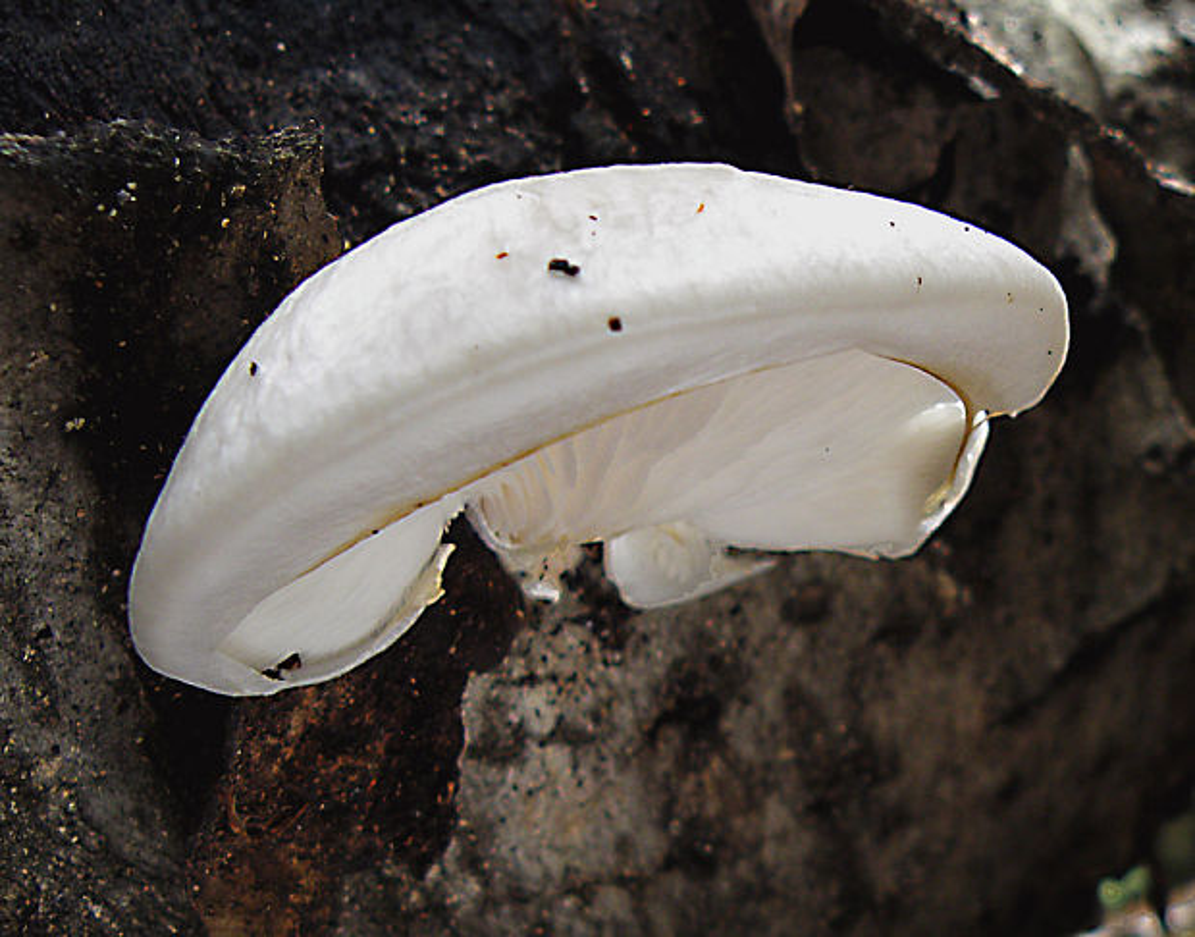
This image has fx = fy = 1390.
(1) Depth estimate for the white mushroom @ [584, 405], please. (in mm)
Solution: The white mushroom @ [584, 405] sits about 85 mm away.
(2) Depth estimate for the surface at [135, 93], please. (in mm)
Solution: The surface at [135, 93] sits about 122 mm away.
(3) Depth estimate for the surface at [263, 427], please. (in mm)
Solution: The surface at [263, 427] sits about 87 mm away.
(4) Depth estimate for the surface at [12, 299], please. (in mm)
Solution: The surface at [12, 299] sits about 113 mm away.
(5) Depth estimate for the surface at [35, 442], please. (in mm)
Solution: The surface at [35, 442] sits about 116 mm away.
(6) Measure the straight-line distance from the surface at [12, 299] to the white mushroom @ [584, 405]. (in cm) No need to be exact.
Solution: It's about 6 cm.
